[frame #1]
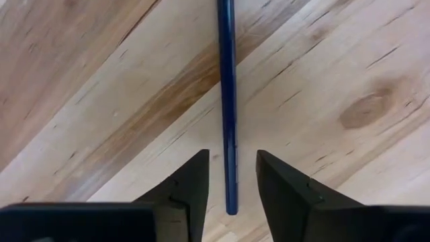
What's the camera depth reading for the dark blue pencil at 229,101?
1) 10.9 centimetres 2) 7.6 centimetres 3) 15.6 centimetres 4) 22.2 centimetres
1

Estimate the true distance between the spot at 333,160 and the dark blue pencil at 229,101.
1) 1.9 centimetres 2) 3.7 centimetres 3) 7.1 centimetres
3

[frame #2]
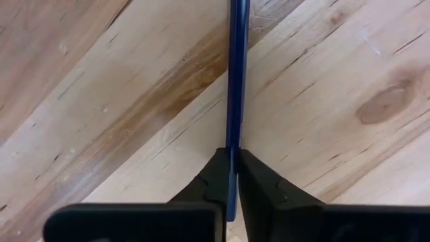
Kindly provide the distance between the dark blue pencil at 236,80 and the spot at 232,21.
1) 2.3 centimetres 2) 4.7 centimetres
1

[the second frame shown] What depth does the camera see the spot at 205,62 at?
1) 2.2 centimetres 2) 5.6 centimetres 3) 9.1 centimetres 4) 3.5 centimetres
3

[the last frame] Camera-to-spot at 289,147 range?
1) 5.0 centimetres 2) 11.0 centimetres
2

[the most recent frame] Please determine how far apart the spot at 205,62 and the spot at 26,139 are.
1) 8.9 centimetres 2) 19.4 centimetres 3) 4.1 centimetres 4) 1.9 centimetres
1

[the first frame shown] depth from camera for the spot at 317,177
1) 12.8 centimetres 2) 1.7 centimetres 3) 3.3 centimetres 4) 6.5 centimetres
1

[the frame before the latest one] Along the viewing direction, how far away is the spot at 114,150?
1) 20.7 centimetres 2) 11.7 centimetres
2

